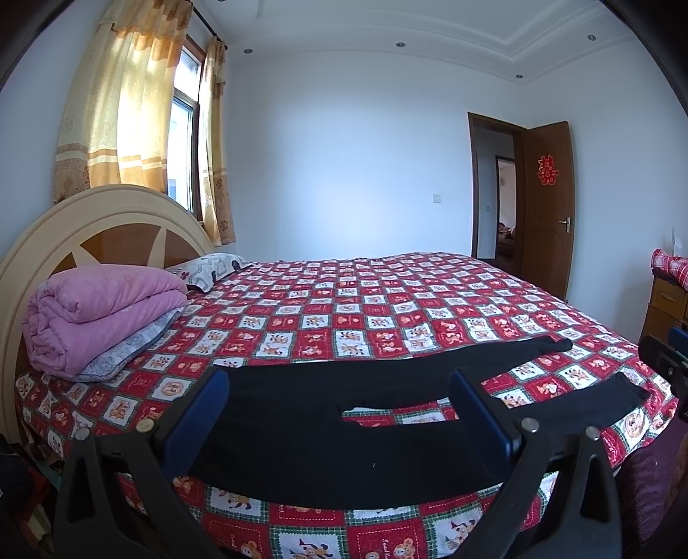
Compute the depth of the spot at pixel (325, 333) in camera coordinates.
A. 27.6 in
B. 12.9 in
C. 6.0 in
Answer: A.
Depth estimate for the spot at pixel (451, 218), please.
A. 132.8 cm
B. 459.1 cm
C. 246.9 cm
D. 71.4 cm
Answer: C.
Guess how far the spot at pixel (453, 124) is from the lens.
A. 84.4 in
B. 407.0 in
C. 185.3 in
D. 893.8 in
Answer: A.
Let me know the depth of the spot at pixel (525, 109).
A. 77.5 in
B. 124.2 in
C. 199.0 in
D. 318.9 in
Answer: A.
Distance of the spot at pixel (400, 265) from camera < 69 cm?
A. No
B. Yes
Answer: A.
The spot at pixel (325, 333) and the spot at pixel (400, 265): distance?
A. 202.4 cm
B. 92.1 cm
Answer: B.
